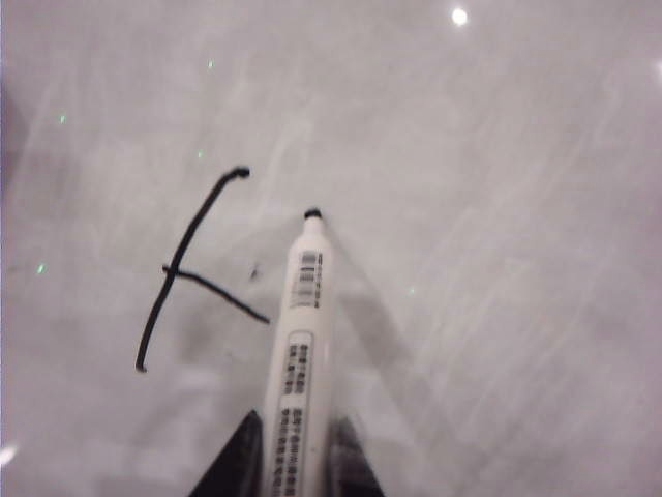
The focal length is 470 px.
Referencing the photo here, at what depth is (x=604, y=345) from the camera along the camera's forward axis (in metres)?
0.165

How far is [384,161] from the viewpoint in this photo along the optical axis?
0.159m

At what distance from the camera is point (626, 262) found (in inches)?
6.17

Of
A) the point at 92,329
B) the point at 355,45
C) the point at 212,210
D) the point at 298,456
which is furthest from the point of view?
the point at 92,329

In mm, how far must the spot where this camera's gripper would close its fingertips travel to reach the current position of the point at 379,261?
83

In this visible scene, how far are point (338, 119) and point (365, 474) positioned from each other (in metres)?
0.113

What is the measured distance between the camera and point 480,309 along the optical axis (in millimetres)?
168

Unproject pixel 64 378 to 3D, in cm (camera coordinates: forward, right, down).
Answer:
(20.3, -11.7, 5.6)

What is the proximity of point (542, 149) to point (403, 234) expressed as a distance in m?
0.052

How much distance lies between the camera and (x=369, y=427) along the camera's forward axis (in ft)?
0.616

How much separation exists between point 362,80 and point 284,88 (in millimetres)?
26

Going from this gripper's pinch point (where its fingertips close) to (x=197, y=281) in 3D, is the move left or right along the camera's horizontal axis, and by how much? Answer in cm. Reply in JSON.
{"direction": "left", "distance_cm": 4.5}

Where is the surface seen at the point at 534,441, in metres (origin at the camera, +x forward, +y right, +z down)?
(0.179, 0.075, 0.074)

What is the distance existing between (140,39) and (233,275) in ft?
0.287

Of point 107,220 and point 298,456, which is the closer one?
point 298,456

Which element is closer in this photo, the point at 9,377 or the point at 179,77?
the point at 179,77

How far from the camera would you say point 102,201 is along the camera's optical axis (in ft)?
0.584

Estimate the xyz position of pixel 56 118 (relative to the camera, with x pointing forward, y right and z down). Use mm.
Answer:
(172, -102, -47)

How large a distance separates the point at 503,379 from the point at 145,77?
0.167 metres

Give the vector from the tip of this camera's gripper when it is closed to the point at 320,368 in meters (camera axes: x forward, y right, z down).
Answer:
(0.013, 0.005, -0.009)

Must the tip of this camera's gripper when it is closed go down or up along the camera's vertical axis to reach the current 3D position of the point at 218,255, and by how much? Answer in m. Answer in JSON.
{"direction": "up", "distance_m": 0.034}

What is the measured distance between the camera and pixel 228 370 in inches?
7.49

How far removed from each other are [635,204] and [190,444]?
7.62 inches

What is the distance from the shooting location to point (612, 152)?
0.488 ft

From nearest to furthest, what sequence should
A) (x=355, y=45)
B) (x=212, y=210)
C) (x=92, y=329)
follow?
(x=355, y=45) → (x=212, y=210) → (x=92, y=329)

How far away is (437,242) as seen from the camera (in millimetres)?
164

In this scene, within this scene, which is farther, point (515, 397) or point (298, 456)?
point (515, 397)
